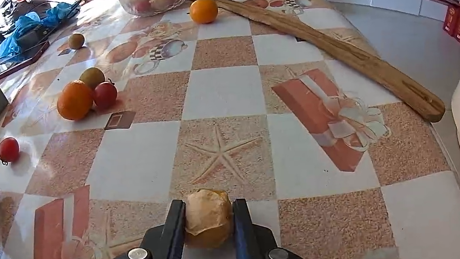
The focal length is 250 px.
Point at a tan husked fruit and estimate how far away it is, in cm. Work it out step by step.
Location: (209, 218)
Endpoints: (208, 189), (209, 248)
Span in the image = √((209 − 208)² + (248 − 189)²) = 59 px
True span ≈ 2.6 cm
Depth = focal length × true span / span in the image = 250 × 2.6 / 59 = 11.0 cm
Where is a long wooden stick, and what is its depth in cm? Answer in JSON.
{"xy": [320, 44], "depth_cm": 21.2}
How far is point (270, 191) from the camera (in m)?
0.135
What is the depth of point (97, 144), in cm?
18.0
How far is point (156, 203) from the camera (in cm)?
14.0
